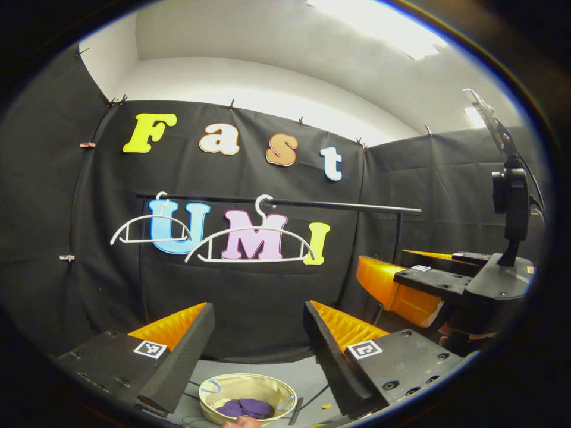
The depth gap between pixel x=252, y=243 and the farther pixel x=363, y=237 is 262 millimetres.
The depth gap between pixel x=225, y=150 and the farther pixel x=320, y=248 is 197 millimetres.
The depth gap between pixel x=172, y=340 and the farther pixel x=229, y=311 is 852 millimetres.
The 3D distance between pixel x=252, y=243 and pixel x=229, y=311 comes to 478 millimetres.
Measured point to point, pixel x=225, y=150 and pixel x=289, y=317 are 1254 millimetres apart.
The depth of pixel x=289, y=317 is 1090 millimetres.
